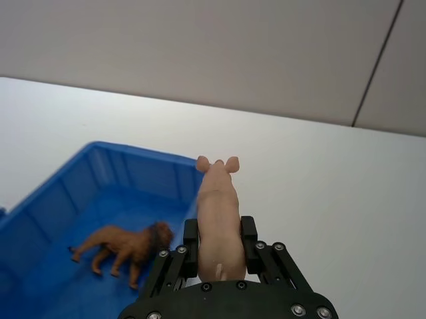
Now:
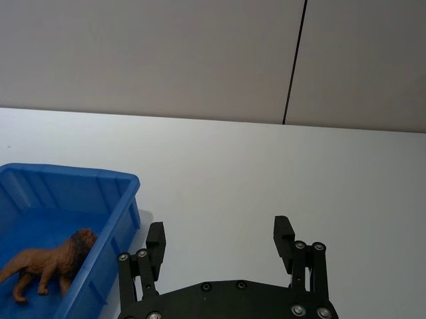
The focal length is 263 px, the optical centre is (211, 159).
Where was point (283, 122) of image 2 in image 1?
[352, 124]
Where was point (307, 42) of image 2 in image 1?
[398, 41]
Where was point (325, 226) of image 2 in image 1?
[402, 241]
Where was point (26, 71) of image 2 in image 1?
[104, 55]
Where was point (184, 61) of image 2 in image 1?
[258, 54]
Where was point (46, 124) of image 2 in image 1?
[117, 106]
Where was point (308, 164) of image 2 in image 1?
[381, 172]
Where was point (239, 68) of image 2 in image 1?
[315, 65]
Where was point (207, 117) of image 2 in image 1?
[271, 112]
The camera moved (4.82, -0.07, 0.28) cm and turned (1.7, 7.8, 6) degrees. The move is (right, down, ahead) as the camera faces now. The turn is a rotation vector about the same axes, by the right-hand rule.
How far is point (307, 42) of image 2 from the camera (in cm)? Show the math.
Match in image 1: (398, 41)
Lens distortion: small
With the camera's turn undone = (398, 41) rotated by (-1.7, -7.8, -6) degrees = (335, 44)
Disparity in x = 335 - 307 = 28 px
Pixels from centre = 335 - 211 = 124 px
Depth = (focal length * move right - pixels from centre * move ahead) / disparity = (263 * 4.82 - 124 * 0.28) / 28 = (1267.66 - 34.72) / 28 = 1232.94 / 28 = 44.0 cm
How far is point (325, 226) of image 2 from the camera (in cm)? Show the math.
Match in image 1: (402, 241)
Lens distortion: small
With the camera's turn undone = (402, 241) rotated by (-1.7, -7.8, -6) degrees = (360, 225)
Disparity in x = 360 - 325 = 35 px
Pixels from centre = 360 - 211 = 149 px
Depth = (focal length * move right - pixels from centre * move ahead) / disparity = (263 * 4.82 - 149 * 0.28) / 35 = (1267.66 - 41.72) / 35 = 1225.94 / 35 = 35.0 cm
